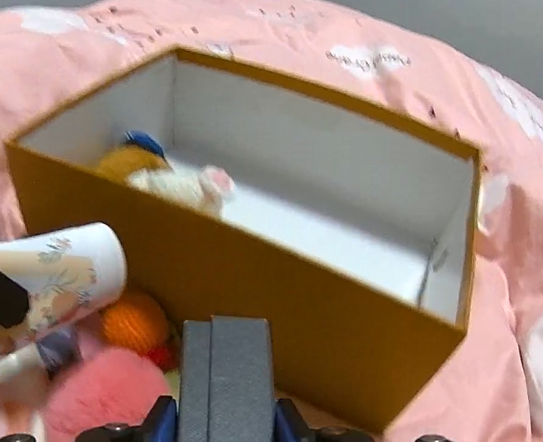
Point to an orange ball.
(137, 324)
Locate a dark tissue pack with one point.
no dark tissue pack visible
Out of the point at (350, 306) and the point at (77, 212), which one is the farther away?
the point at (77, 212)
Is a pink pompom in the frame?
yep
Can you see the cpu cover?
nope
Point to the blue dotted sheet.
not in view
